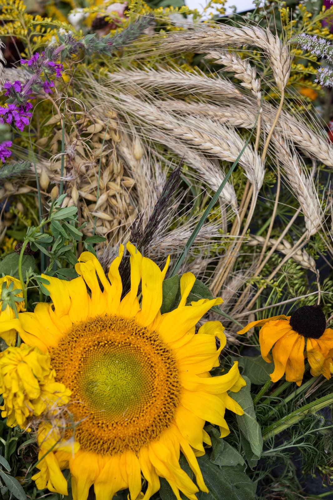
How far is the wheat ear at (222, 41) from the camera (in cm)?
64.0
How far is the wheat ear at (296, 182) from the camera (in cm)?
65.0
